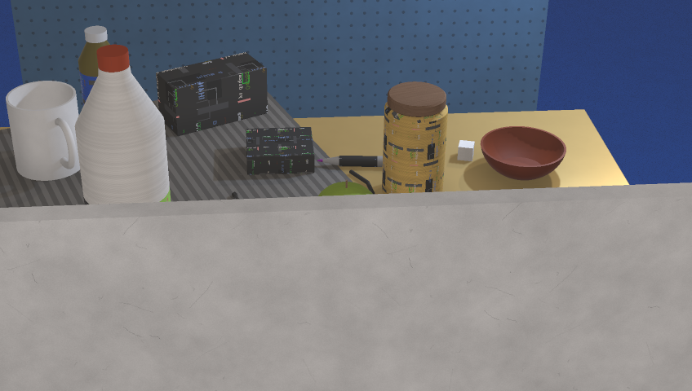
- Give the depth of the block at pixel (465, 151) relative to the camera.
- approx. 1.54 metres
- Find the distance between the jar at pixel (414, 138) and the camera.
- approx. 1.39 metres
- Give me the range from the camera to the box at pixel (212, 93).
- approx. 1.59 metres
- Tell me if the point at (201, 271) is nearer to the camera than 2 metres. Answer yes or no.
- yes
- Which is farther out, the point at (281, 193) or the point at (81, 217)?
- the point at (281, 193)
